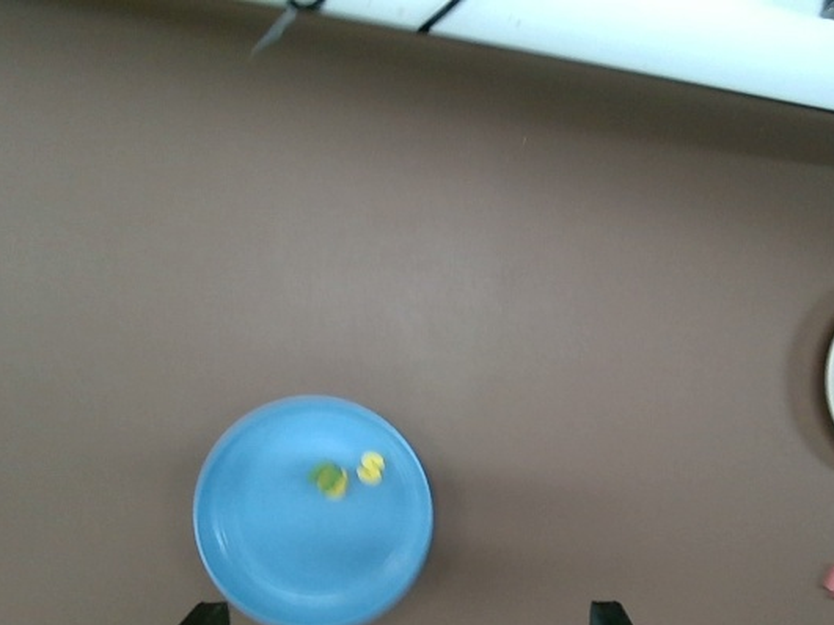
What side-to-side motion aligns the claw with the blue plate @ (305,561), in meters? 0.116 left
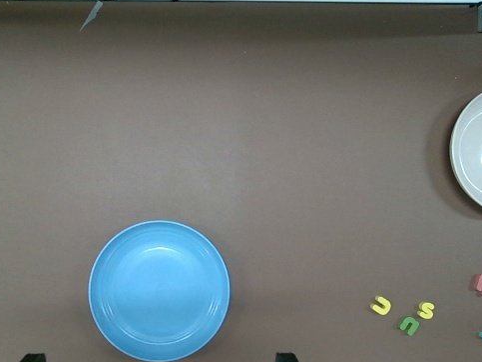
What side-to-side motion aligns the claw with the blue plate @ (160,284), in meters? 0.029 left
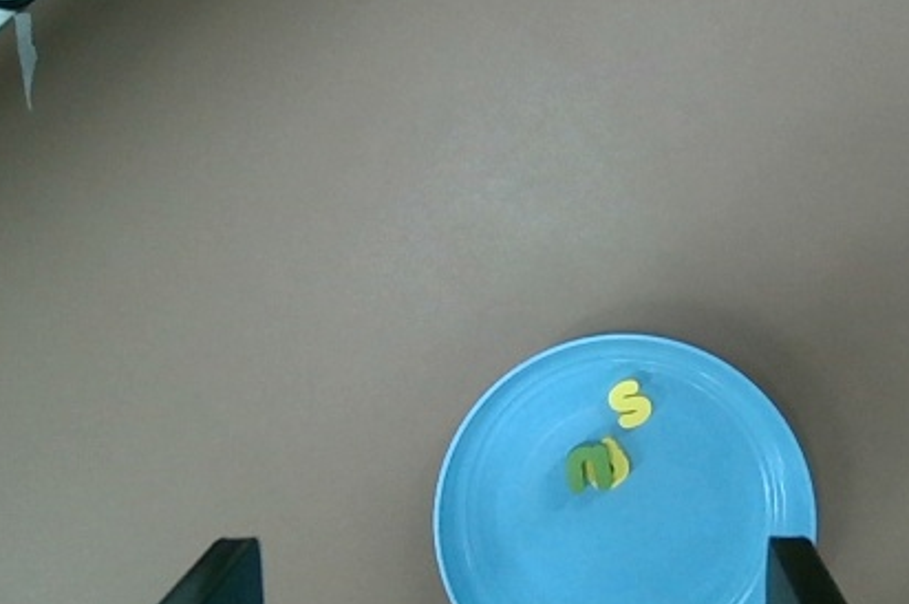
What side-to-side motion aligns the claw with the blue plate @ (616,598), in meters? 0.034 right
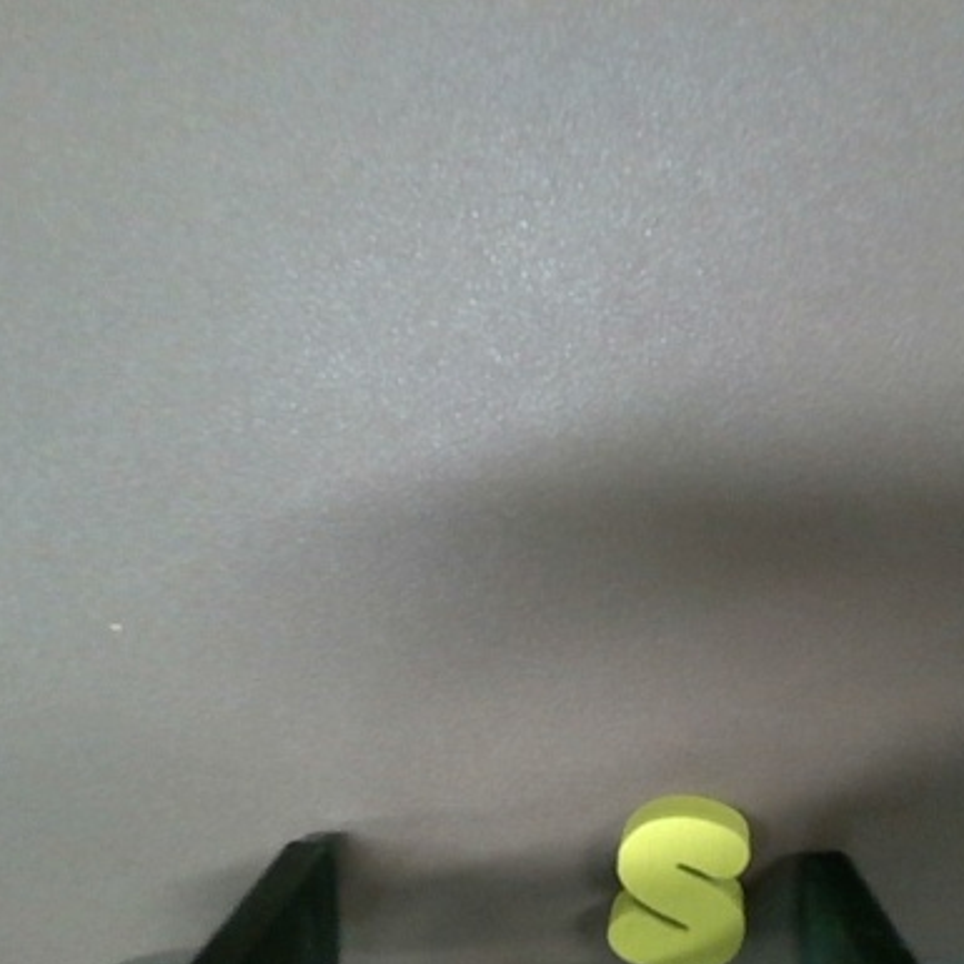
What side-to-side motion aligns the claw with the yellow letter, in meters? 0.019 right
